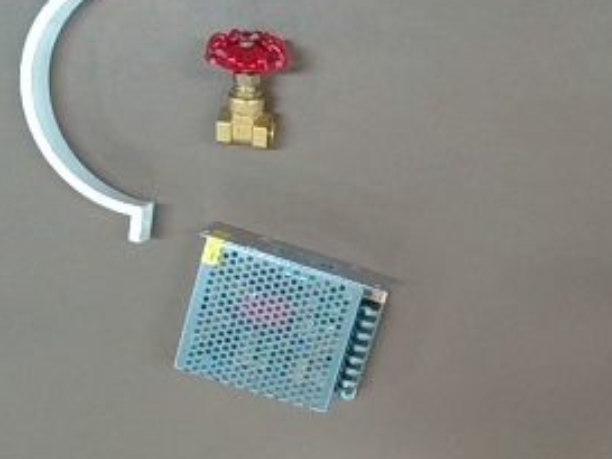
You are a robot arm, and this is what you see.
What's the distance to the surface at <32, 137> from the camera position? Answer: 64.0 cm
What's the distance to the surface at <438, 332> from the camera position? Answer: 62.0 cm
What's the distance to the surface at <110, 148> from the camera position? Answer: 63.2 cm
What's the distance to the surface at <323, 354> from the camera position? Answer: 60.7 cm
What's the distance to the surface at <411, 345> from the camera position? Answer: 62.6 cm
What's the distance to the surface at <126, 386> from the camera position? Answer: 67.0 cm
